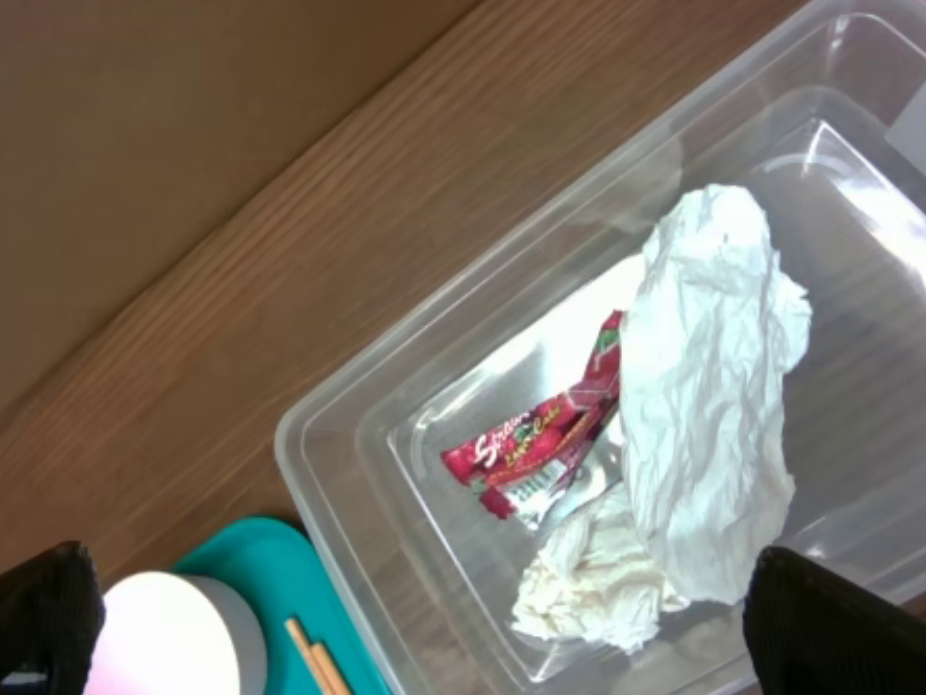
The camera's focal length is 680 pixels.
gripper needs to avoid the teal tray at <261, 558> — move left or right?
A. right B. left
A
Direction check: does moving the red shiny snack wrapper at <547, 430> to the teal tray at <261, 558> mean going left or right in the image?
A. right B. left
B
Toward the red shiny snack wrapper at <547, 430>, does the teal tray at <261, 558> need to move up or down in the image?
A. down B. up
B
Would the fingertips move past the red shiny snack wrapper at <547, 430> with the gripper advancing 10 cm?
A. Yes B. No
B
